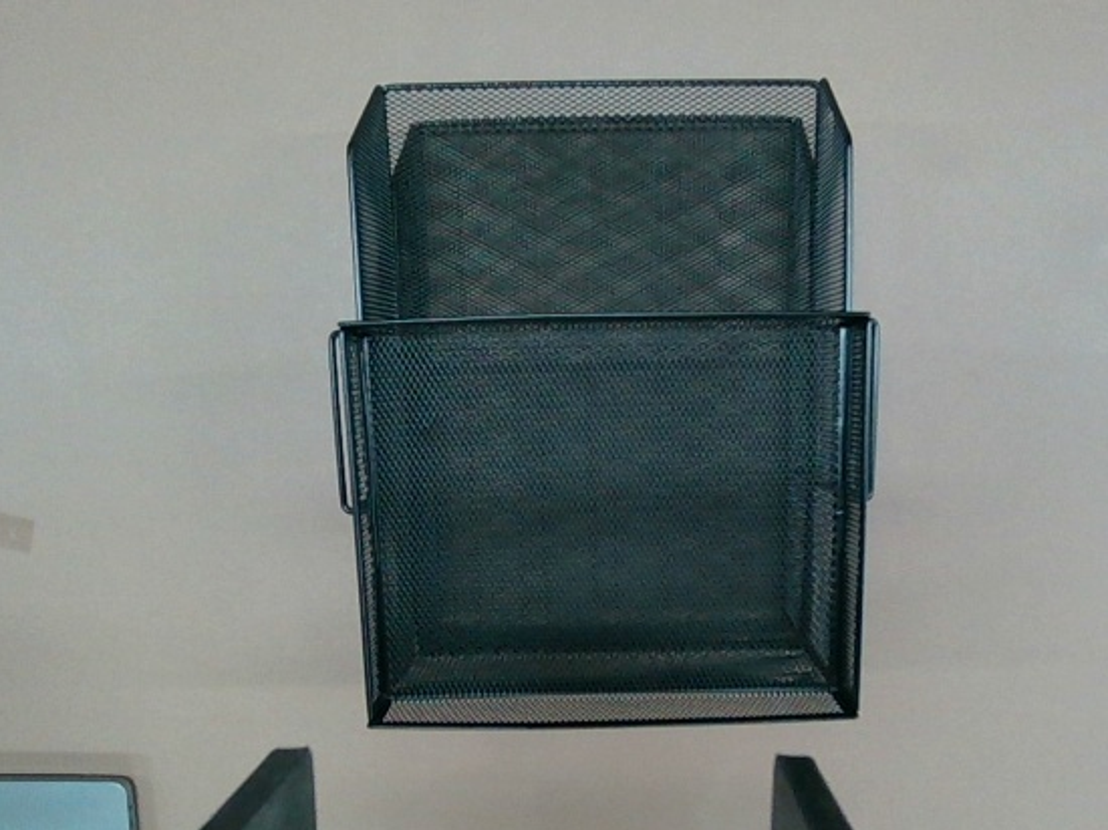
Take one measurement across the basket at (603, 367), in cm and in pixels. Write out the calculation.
Actual span ~ 26.2 cm
Edge pixels: (335, 403), (871, 403)
Span in the image = 871 - 335 = 536 px
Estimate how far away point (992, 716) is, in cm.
55.3
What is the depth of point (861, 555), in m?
0.38
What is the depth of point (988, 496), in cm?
53.1
